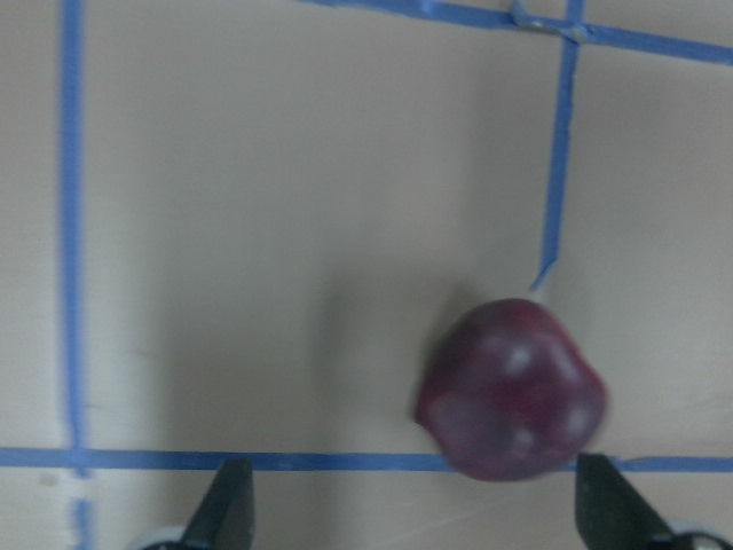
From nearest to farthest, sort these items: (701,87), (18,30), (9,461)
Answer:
(18,30), (9,461), (701,87)

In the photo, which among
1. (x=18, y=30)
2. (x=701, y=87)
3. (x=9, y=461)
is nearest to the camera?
(x=18, y=30)

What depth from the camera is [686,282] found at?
0.304 m

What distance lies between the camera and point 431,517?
0.980 ft

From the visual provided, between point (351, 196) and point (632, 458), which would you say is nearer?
point (351, 196)

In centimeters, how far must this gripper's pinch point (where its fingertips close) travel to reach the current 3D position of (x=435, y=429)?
12.1

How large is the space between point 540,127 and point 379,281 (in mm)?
118

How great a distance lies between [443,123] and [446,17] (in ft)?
0.172

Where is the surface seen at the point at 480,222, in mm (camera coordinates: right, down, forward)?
(59, -29, 284)

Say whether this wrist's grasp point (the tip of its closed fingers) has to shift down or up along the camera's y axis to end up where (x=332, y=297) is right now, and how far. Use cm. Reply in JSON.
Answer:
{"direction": "up", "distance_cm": 4.7}

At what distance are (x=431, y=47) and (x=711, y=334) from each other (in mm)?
229

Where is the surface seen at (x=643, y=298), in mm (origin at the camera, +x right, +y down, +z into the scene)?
(155, 12, 301)

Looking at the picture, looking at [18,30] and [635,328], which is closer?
[18,30]

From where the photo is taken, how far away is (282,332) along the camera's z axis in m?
0.276

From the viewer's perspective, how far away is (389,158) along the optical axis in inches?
10.78

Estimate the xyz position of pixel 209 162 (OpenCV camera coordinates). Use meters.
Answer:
(-0.079, -0.057, 0.262)

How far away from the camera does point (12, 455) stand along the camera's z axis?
0.870ft

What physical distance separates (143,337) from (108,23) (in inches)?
5.94

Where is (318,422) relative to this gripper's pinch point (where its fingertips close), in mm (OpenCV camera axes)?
(-39, 20, 124)

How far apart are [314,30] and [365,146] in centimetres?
6.1

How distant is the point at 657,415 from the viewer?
1.020 feet

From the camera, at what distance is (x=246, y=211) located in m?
0.267

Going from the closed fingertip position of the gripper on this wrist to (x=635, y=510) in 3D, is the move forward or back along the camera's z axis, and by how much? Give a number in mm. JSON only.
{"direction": "back", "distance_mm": 46}

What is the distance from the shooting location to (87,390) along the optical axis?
266 mm

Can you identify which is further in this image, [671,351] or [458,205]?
[671,351]

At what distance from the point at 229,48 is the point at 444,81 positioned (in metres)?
0.108

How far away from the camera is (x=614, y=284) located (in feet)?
0.978
